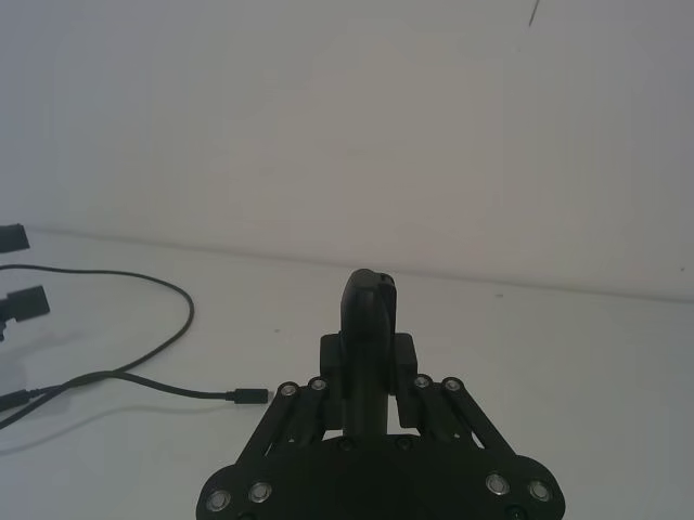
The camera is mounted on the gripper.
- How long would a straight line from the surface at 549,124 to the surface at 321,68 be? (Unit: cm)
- about 27.1 cm
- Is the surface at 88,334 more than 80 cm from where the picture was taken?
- no
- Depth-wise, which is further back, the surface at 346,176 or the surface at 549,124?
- the surface at 346,176
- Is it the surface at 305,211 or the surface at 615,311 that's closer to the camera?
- the surface at 615,311
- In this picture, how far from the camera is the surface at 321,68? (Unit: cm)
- about 50.8 cm
